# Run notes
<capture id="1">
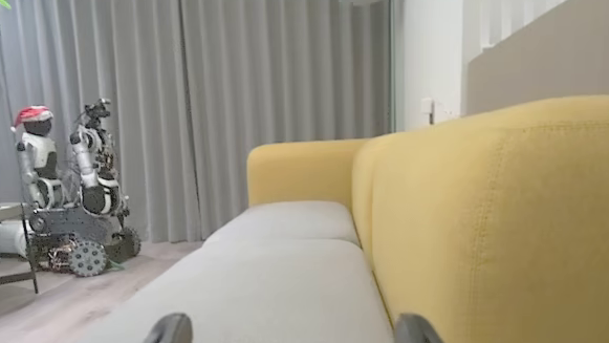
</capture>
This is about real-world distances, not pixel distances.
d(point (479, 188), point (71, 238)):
2.87 m
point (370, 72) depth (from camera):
3.72 m
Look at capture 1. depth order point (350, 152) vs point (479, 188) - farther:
Point (350, 152)
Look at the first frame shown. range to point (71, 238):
2.95 m
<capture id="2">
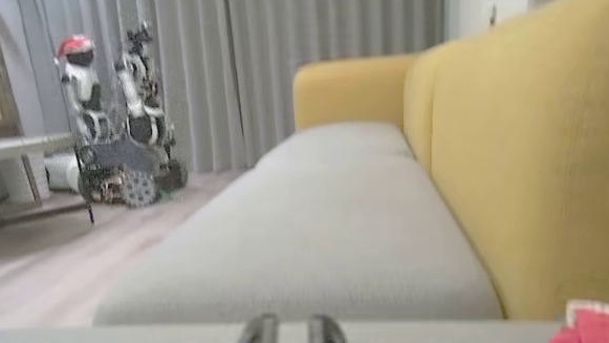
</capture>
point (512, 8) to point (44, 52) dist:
3.28 m
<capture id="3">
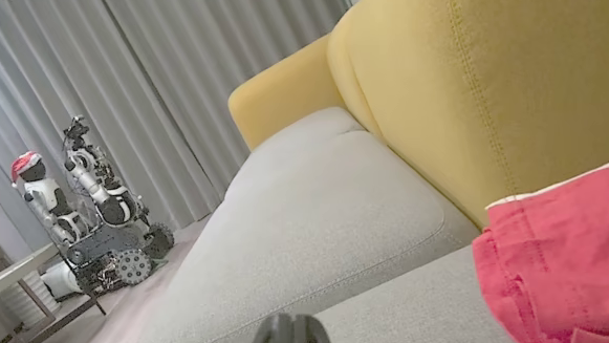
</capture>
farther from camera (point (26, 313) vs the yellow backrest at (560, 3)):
Point (26, 313)
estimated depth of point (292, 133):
2.51 m
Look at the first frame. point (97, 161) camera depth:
2.94 m
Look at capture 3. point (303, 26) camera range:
3.71 m
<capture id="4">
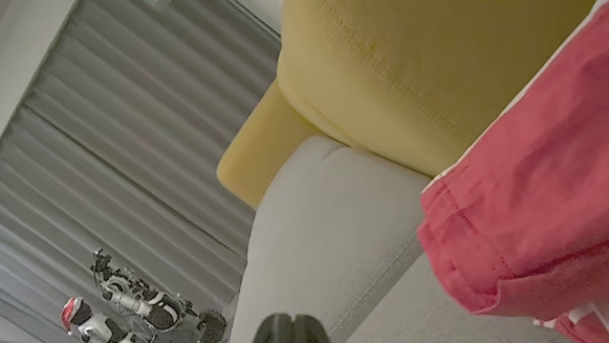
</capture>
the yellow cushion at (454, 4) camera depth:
0.58 m
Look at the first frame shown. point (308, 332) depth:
0.77 m
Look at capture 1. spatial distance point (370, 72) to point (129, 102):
1.69 m
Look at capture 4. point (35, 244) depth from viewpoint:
3.83 m
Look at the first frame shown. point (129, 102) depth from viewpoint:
3.80 m
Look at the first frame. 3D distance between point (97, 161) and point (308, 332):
2.49 m
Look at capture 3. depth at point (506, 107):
0.57 m
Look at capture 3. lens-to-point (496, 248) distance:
0.27 m
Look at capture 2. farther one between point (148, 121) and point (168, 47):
Point (168, 47)
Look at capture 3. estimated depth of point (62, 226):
3.52 m
